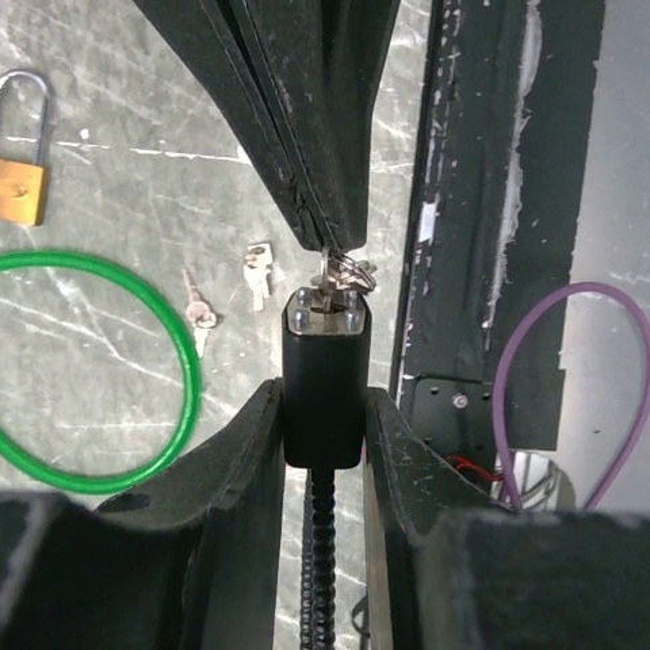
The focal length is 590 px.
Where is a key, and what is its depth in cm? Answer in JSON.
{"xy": [257, 256], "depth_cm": 45.2}
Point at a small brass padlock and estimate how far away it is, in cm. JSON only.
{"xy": [7, 182], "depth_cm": 44.0}
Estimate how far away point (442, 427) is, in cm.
45.6
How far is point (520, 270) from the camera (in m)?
0.444
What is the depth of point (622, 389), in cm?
45.2
